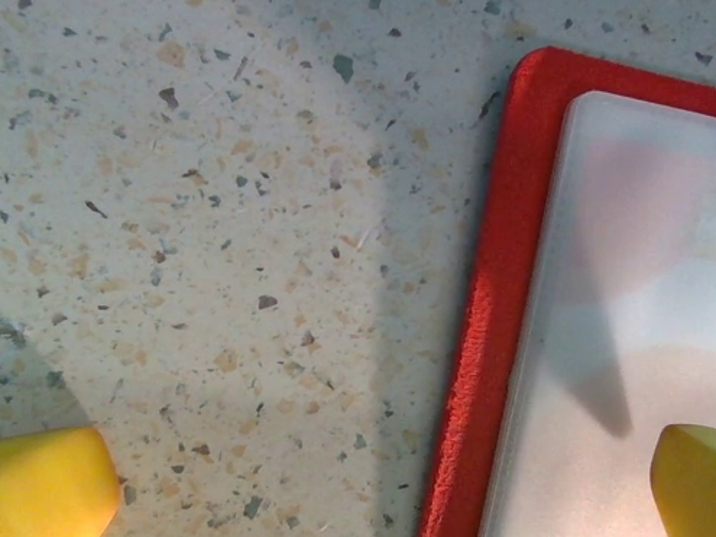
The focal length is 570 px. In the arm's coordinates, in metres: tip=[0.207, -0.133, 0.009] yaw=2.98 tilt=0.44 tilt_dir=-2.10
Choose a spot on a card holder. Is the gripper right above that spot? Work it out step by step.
Card holder: pixel (480, 335)
Spot straight below the gripper: (369, 446)
Gap right in the picture ≈ 0.018 m
Gap up in the picture ≈ 0.019 m
Picture right, in the arm's axes = (cos(yaw), sin(yaw)) = (cos(2.98), sin(2.98)) = (-0.987, 0.161)
Picture up, in the arm's axes = (-sin(yaw), cos(yaw)) = (-0.161, -0.987)
Move = gap right × picture right + gap up × picture up = 0.018 × (-0.987, 0.161) + 0.019 × (-0.161, -0.987) = (-0.021, -0.016) m
Target = tip + move = (0.207, -0.133) + (-0.021, -0.016) = (0.186, -0.149) m
Distance to move = √((-0.021)² + (-0.016)²) = 0.026 m
Lined up (within 0.02 m)? 0.026 ≥ 0.02, so no
